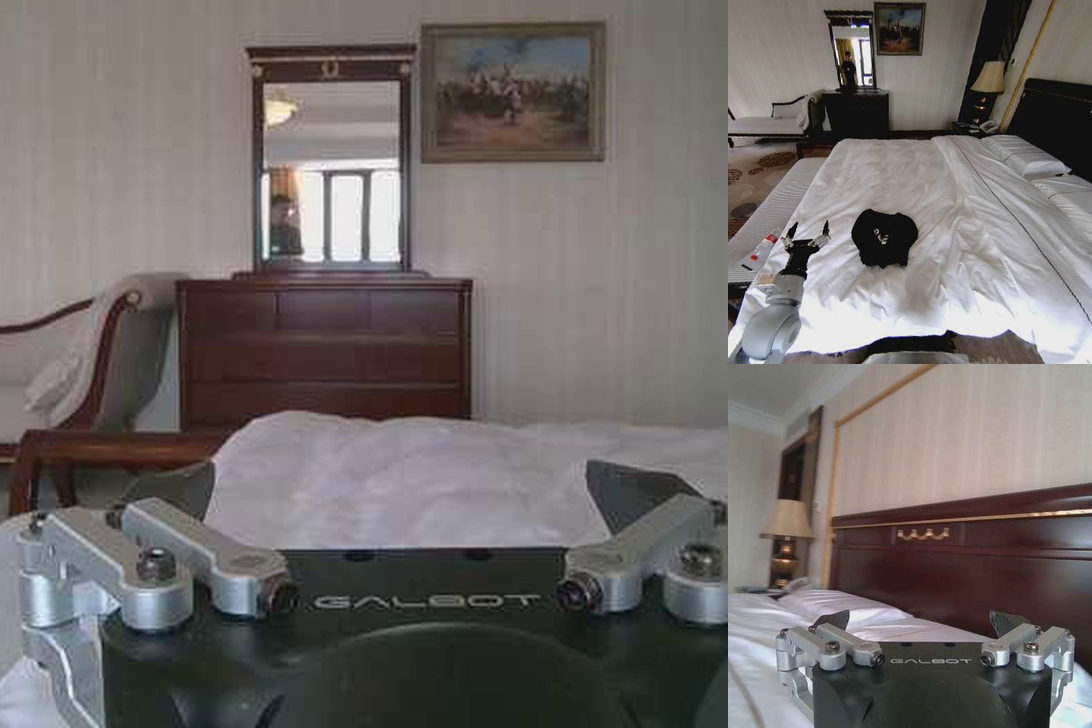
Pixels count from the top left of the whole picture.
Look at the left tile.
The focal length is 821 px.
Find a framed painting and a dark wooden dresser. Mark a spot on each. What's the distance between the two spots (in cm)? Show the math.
Framed painting: pixel (511, 92), depth ≈ 356.9 cm
Dark wooden dresser: pixel (324, 347), depth ≈ 317.8 cm
Offset across the image ≈ 134.9 cm
Depth offset = 356.9 − 317.8 = 39.1 cm
Total distance = √(offset across the image² + depth offset²) = √(134.9² + 39.1²) = 140.5 cm
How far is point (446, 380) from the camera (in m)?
3.17
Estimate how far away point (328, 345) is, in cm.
317.8
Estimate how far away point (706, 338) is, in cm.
358.2
